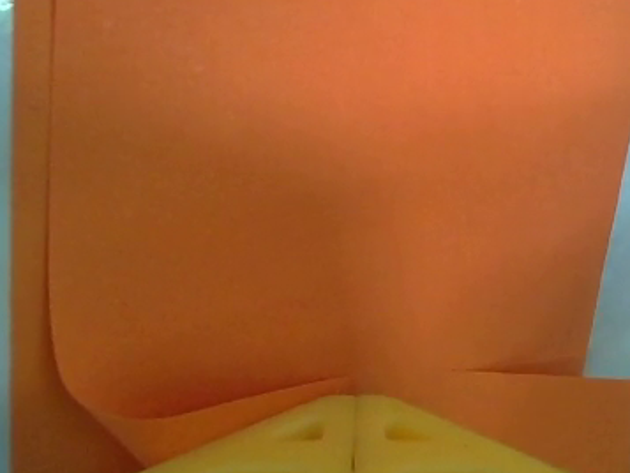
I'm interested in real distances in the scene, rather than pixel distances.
The point at (413, 235) lies at a distance from the point at (6, 456) of about 5.3 centimetres.
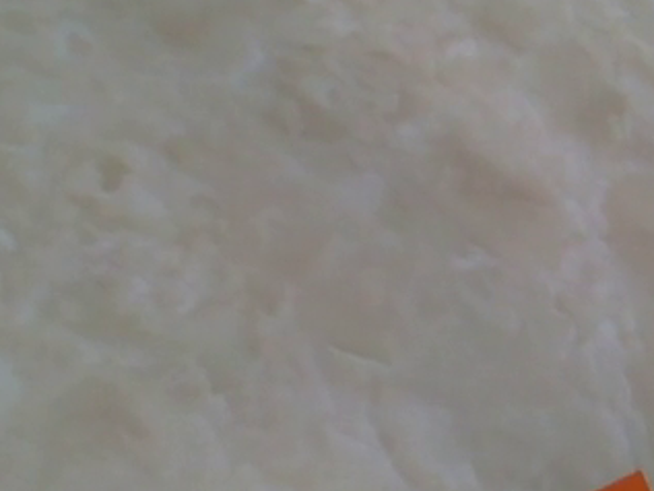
The point at (254, 446) lies at a distance from the point at (619, 217) of about 19.0 centimetres.
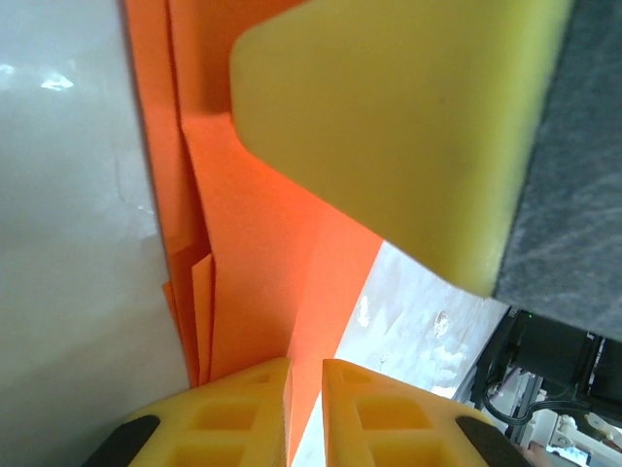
The point at (209, 219) lies at a distance from the point at (33, 179) of about 2.5 centimetres.
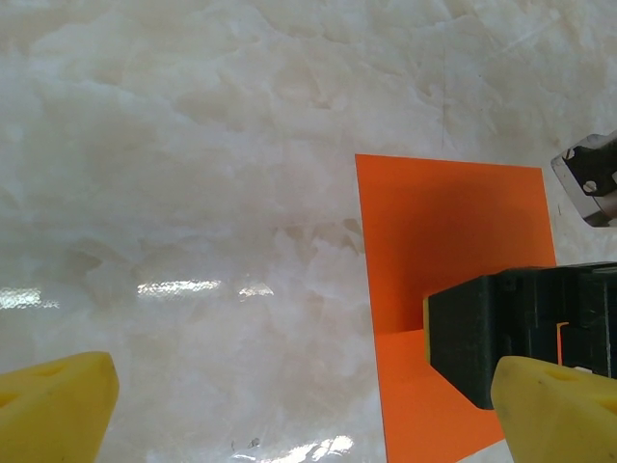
The point at (201, 314) lies at a distance from the point at (183, 325) of about 0.9 centimetres.
